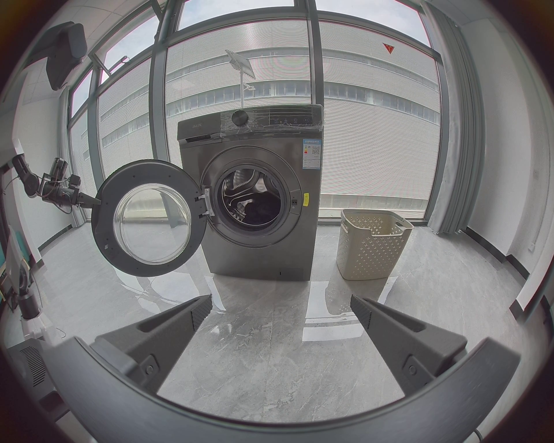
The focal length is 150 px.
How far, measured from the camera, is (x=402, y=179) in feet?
3.994

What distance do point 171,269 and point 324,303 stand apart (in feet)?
2.370

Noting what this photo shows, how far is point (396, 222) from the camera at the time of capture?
2.523 feet

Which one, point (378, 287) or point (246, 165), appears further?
point (378, 287)

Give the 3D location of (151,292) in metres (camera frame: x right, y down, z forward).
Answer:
(-0.755, 0.424, 0.673)

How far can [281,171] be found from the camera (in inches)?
21.75

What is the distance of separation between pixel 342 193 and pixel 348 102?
2.626 feet

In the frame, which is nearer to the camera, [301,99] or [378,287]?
[378,287]

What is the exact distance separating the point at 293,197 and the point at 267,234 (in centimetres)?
20.5

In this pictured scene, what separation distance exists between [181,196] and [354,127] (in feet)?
4.394

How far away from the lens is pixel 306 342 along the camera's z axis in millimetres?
497

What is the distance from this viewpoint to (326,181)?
1290 mm

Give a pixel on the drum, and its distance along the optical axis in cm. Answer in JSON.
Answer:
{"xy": [254, 205], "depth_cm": 67.6}

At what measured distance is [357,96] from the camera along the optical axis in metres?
0.910

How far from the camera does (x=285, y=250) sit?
0.704 m

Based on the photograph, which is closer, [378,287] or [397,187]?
[378,287]

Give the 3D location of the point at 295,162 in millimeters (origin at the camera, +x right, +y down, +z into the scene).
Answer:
(65, -217, 529)

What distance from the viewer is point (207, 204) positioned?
0.639 m
